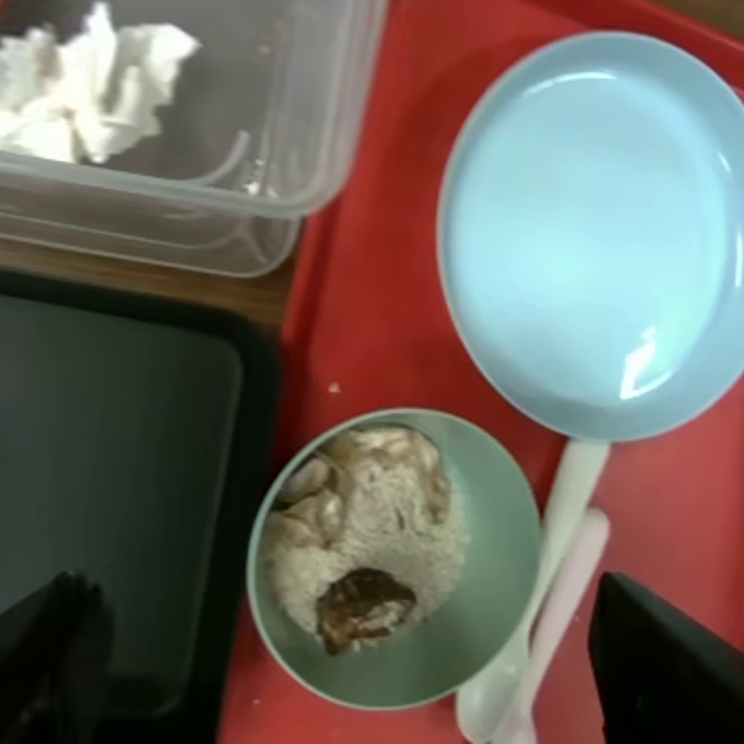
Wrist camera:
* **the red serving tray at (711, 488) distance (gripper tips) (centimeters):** 33
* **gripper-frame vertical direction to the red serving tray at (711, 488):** down
